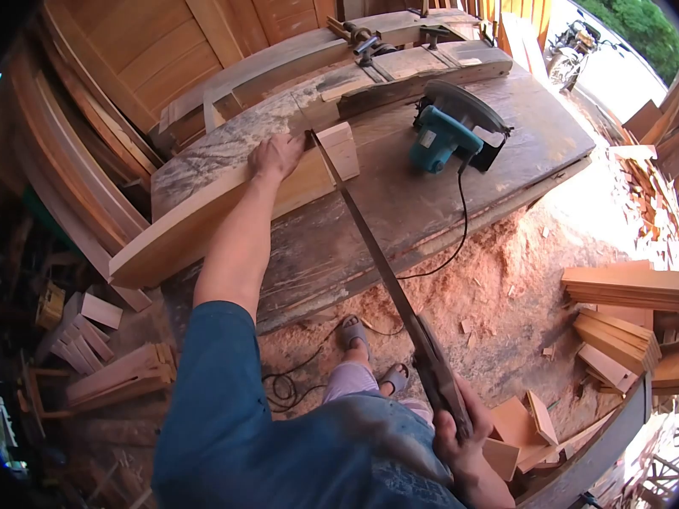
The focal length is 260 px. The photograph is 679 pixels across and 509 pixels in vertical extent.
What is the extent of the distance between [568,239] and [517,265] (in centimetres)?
55.0

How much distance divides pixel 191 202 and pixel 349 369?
24.28 inches

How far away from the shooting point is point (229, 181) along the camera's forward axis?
0.47 m

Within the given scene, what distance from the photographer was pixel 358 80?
736 millimetres

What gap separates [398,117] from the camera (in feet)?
2.15

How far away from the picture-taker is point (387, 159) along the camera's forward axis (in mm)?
631

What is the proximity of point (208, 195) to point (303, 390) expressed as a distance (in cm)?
119.4

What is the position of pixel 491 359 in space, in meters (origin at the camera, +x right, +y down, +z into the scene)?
(0.823, 0.576, 1.164)

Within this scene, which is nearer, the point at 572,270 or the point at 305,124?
the point at 305,124

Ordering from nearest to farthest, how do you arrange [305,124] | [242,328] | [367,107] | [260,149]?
1. [242,328]
2. [260,149]
3. [367,107]
4. [305,124]

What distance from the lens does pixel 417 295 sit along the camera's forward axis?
1.27 meters

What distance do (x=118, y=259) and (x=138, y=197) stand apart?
1292mm

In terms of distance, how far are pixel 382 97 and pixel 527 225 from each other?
125.8 centimetres

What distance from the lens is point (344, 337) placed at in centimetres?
129.9

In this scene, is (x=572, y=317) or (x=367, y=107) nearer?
(x=367, y=107)

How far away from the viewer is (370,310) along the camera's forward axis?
132.0 cm

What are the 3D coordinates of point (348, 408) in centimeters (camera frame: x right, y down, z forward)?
(1.3, 25.2, 37.5)

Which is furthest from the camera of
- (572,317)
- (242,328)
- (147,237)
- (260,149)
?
(572,317)

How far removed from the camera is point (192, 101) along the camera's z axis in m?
1.11

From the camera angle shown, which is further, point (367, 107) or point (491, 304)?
point (491, 304)

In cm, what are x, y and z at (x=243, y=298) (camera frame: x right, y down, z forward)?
(-11.0, 4.9, 28.1)

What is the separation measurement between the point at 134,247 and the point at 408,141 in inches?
29.48

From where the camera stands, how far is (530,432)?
0.82m
